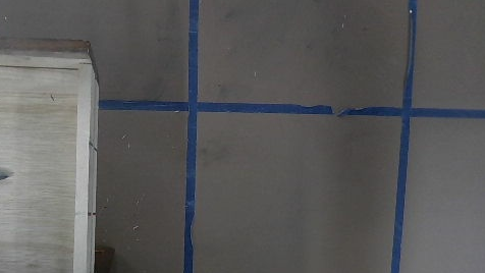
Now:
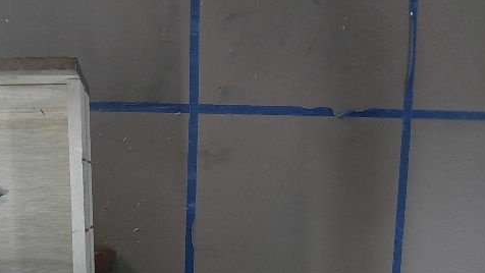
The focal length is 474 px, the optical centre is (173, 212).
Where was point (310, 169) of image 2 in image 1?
[310, 165]
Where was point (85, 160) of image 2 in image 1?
[91, 145]
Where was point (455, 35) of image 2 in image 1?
[455, 38]
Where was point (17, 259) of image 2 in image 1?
[21, 240]
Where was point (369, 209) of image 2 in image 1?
[367, 206]
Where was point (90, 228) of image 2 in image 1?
[92, 214]
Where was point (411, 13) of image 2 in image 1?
[410, 11]
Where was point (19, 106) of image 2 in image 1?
[28, 89]
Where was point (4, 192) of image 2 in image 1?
[9, 174]
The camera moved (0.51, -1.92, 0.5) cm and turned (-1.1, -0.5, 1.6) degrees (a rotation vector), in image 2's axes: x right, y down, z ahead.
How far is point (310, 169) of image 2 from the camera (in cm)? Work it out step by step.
In image 1: (310, 165)
Lens distortion: small
With the camera's turn undone = (310, 165) rotated by (1.1, 0.5, -1.6) degrees = (313, 152)
Parallax in y = 152 − 169 = -17 px
Pixels from centre = 152 − 212 = -60 px
Depth = (focal length × move down − pixels from centre × move ahead) / parallax = (474 × (-1.92) − (-60) × 0.5) / (-17) = (-910.08 − (-30)) / (-17) = -880.08 / (-17) = 51.8 cm
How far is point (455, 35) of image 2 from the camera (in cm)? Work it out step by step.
In image 1: (455, 38)
Lens distortion: small
With the camera's turn undone = (455, 38) rotated by (1.1, 0.5, -1.6) degrees = (458, 19)
Parallax in y = 19 − 35 = -16 px
Pixels from centre = 19 − 212 = -193 px
Depth = (focal length × move down − pixels from centre × move ahead) / parallax = (474 × (-1.92) − (-193) × 0.5) / (-16) = (-910.08 − (-96.5)) / (-16) = -813.58 / (-16) = 50.8 cm
